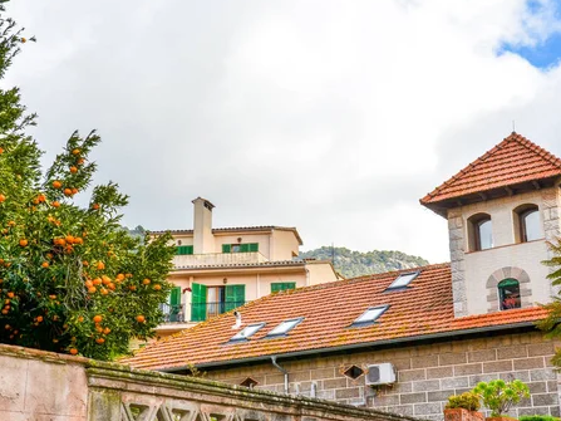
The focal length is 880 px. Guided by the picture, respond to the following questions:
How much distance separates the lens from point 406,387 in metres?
19.6

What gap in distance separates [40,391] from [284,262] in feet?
131

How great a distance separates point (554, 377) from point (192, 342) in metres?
10.3

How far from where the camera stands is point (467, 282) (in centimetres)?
2078

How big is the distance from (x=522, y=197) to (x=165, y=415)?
16.5m

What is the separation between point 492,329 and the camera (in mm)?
18669

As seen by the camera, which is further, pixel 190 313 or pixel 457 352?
pixel 190 313

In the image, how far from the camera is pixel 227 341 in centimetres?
2329

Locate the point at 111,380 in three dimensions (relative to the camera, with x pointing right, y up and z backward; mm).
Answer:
(-1051, -1051, -5499)

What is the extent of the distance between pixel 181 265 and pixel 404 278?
2456 centimetres

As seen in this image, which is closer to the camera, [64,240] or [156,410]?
[156,410]

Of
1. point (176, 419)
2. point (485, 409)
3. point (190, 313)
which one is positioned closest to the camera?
point (176, 419)

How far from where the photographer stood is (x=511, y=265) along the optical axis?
20468 millimetres

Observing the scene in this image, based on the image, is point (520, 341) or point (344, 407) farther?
point (520, 341)

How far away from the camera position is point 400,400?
19.6 metres

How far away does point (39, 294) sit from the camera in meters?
10.2

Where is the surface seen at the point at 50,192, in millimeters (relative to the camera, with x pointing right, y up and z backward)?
(-2912, 223, -11257)

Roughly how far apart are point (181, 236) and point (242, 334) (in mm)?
27763

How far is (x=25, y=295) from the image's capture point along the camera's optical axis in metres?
10.3

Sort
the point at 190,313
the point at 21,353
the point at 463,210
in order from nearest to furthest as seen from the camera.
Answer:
1. the point at 21,353
2. the point at 463,210
3. the point at 190,313

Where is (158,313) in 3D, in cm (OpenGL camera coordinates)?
(-177, -149, -1285)

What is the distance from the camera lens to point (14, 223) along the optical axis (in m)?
9.29

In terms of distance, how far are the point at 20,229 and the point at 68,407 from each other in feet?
15.4
